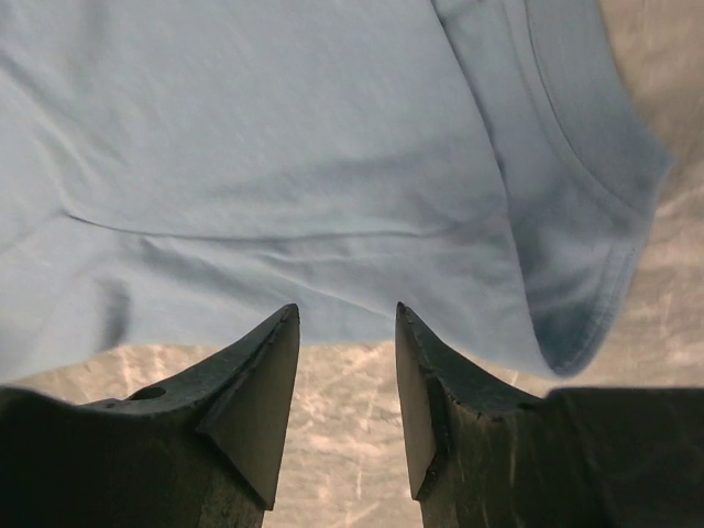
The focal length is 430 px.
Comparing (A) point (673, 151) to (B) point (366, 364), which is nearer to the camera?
(A) point (673, 151)

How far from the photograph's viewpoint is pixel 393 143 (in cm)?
17.9

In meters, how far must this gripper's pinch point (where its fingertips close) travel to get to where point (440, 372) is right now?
0.066

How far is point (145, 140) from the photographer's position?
8.29 inches

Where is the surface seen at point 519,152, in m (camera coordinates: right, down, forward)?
(0.062, -0.042, 0.167)

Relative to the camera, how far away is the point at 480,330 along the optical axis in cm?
20.8

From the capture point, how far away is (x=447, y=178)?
0.179m

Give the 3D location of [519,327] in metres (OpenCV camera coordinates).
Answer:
(0.074, 0.031, 0.201)

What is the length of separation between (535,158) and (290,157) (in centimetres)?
10.3

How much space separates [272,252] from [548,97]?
0.465 ft

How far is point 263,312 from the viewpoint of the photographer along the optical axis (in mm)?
242

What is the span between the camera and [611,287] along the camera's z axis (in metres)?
0.182

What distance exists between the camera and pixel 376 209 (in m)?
0.195

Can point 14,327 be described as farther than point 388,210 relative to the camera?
Yes

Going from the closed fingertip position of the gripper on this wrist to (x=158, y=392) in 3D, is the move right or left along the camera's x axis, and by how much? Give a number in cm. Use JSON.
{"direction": "left", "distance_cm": 3.1}

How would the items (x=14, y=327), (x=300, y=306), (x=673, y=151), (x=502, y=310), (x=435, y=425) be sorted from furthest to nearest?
(x=14, y=327), (x=300, y=306), (x=502, y=310), (x=673, y=151), (x=435, y=425)

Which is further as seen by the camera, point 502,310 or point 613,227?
point 502,310

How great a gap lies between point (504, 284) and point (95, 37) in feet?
0.708

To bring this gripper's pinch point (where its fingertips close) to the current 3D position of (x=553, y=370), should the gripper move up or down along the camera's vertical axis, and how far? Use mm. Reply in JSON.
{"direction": "down", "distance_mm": 32}

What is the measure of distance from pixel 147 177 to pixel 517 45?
18.2cm

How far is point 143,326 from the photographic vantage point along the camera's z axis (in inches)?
10.89

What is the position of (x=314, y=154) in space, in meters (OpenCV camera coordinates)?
(-0.021, -0.047, 0.190)

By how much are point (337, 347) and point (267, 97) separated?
5.24 inches

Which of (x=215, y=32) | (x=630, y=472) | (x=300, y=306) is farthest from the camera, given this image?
(x=300, y=306)

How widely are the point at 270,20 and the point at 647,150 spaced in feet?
0.493

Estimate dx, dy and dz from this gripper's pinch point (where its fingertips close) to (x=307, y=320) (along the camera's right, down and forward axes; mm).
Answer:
(-24, 14, 88)

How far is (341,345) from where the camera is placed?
23.9 centimetres
